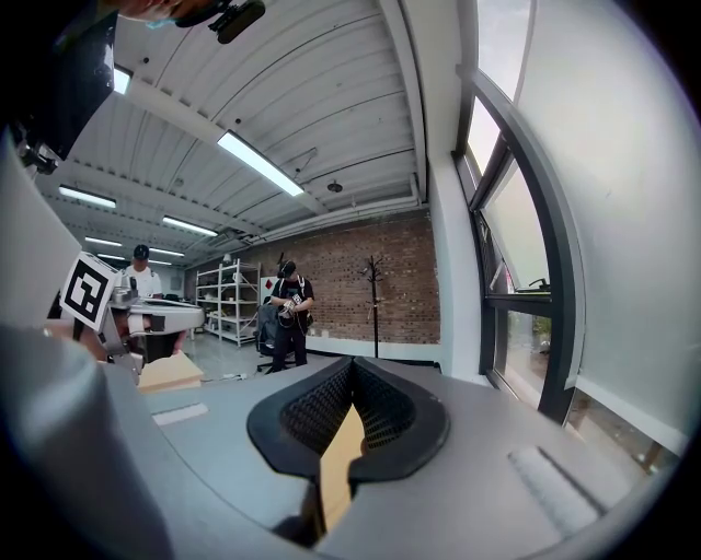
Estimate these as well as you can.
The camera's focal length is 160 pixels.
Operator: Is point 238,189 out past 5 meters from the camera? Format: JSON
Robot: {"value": false}
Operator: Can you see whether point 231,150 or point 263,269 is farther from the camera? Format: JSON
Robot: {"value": "point 263,269"}
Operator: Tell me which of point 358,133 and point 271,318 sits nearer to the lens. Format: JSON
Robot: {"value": "point 358,133"}
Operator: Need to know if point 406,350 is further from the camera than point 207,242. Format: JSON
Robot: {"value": false}
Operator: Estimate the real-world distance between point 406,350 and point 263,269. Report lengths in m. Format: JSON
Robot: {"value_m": 3.60}
